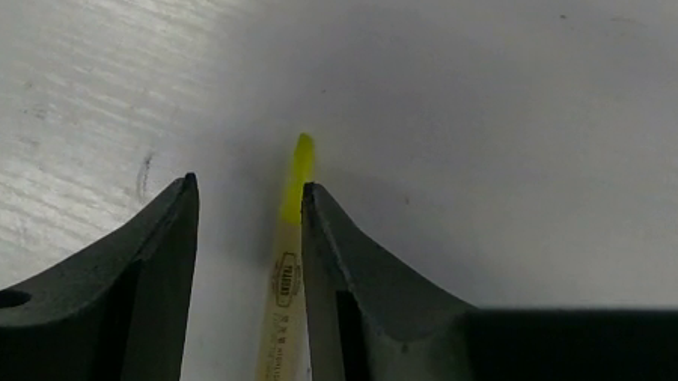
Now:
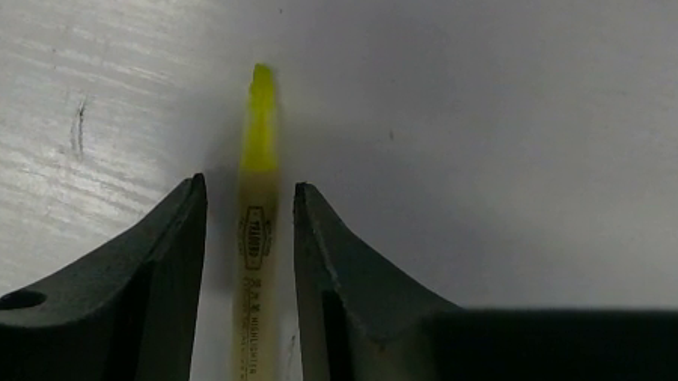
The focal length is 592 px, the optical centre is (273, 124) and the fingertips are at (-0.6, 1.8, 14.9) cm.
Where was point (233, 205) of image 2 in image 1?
[271, 251]
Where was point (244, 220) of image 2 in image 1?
[279, 264]
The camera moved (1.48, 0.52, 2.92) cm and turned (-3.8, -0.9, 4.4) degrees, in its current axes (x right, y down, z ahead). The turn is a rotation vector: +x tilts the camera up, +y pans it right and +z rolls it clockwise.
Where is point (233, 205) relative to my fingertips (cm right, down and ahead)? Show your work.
Match in image 1: (271, 251)
Lens distortion: small
With the camera's turn undone = (271, 251) rotated by (3.8, 0.9, -4.4) degrees = (288, 210)
Parallax in x = 288 − 233 = 55 px
Pixels from centre = 288 − 273 = 15 px
Depth = (focal length × move right − pixels from centre × move ahead) ÷ parallax = (592 × 1.48 − 15 × 2.92) ÷ 55 = (876.16 − 43.8) ÷ 55 = 832.36 ÷ 55 = 15.1 cm
Right of the camera = (x − centre x) × depth ÷ focal length = (233 − 273) × 15.1 ÷ 592 = -1.0 cm
Down from the camera = (y − centre y) × depth ÷ focal length = (205 − 124) × 15.1 ÷ 592 = 2.1 cm
Offset = (right, down, depth) − fingertips = (-1.0, 2.1, 15.1) − (-0.6, 1.8, 14.9) = (-0.4, 0.3, 0.2) cm
Would closing now pinch that exact spot? yes
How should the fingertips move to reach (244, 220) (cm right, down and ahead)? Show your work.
Match in image 1: (279, 264)
Lens distortion: small
With the camera's turn undone = (279, 264) rotated by (3.8, 0.9, -4.4) degrees = (297, 222)
Parallax in x = 297 − 244 = 53 px
Pixels from centre = 297 − 273 = 24 px
Depth = (focal length × move right − pixels from centre × move ahead) ÷ parallax = (592 × 1.48 − 24 × 2.92) ÷ 53 = (876.16 − 70.08) ÷ 53 = 806.08 ÷ 53 = 15.2 cm
Right of the camera = (x − centre x) × depth ÷ focal length = (244 − 273) × 15.2 ÷ 592 = -0.7 cm
Down from the camera = (y − centre y) × depth ÷ focal length = (220 − 124) × 15.2 ÷ 592 = 2.5 cm
Offset = (right, down, depth) − fingertips = (-0.7, 2.5, 15.2) − (-0.6, 1.8, 14.9) = (-0.1, 0.7, 0.3) cm
Would closing now pinch that exact spot? yes
